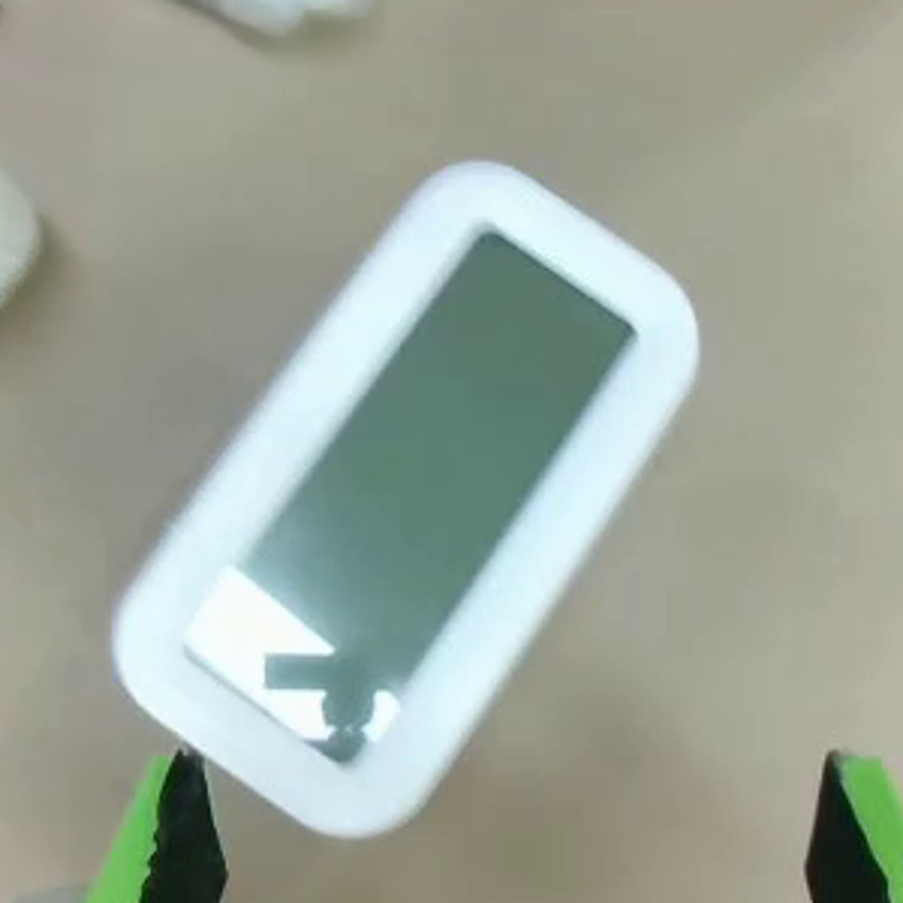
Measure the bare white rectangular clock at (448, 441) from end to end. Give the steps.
Physical span ≈ 13.4 cm
Edge pixels: (227, 767), (598, 222)
Span in the image = √((598 - 227)² + (767 - 222)²) = 659 px
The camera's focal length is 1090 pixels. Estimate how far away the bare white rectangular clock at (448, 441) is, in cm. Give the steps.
Distance = focal length · physical span / span in the image = 1090 · 13.4 / 659 = 22.2 cm
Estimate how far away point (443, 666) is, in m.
0.206
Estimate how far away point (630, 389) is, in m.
0.219
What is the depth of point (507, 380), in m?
0.217
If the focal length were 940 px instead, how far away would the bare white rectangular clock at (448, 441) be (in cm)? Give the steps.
Distance = focal length · physical span / span in the image = 940 · 13.4 / 659 = 19.1 cm
